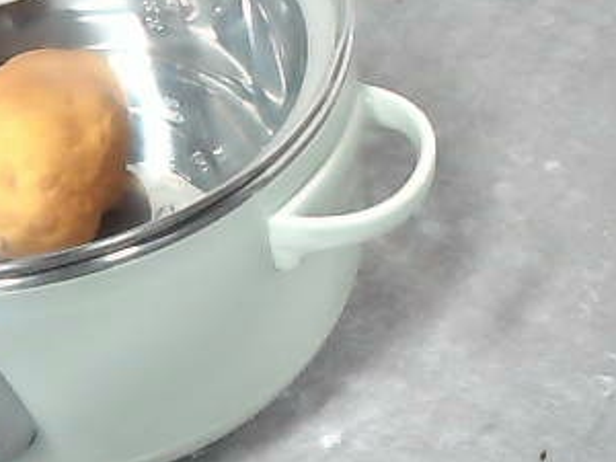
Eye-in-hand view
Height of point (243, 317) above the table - 8.6cm
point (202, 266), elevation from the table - 11.8cm
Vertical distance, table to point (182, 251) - 12.8cm
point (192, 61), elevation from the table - 6.9cm
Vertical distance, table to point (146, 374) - 8.4cm
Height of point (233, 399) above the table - 4.6cm
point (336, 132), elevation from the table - 12.4cm
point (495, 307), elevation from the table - 0.0cm
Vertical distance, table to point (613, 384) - 0.0cm
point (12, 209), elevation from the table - 8.9cm
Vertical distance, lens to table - 33.1cm
